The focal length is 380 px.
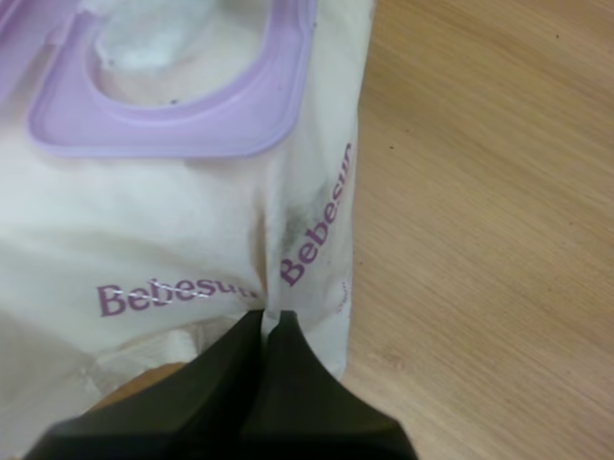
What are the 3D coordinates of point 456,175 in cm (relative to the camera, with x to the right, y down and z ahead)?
(7.8, -2.9, 19.4)

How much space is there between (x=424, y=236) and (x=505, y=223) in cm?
4.5

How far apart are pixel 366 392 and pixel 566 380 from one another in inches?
3.52

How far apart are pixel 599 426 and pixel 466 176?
12.3cm

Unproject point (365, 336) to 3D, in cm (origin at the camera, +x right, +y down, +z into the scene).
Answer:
(2.4, 4.4, 15.5)

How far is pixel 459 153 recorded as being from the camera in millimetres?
200

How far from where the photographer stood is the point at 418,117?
0.678ft

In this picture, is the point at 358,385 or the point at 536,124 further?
the point at 536,124

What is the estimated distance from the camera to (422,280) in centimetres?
16.8

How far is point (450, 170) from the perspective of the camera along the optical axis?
195 mm

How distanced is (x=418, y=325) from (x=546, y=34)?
0.749ft

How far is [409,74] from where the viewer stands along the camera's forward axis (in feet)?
0.718

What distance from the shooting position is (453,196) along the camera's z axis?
0.619 ft

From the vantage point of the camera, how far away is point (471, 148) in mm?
203

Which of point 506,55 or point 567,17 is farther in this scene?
point 567,17

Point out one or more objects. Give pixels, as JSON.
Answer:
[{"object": "white wipe", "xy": [142, 37]}]

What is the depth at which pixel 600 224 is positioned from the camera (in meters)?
0.194

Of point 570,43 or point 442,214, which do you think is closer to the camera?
point 442,214
